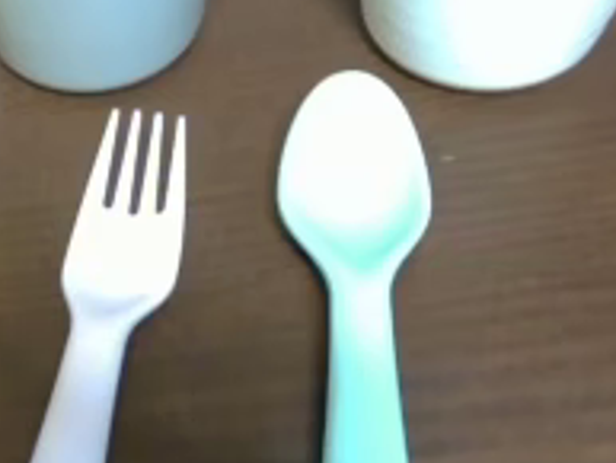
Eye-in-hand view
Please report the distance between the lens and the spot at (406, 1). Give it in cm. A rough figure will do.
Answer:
26 cm.
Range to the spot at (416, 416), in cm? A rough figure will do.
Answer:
22 cm.
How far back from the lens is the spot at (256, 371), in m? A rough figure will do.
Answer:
0.22 m.
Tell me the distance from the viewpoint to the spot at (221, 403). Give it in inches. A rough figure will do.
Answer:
9 in.
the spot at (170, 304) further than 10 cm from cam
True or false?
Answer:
True.
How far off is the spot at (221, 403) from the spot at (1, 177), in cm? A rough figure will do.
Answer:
8 cm.
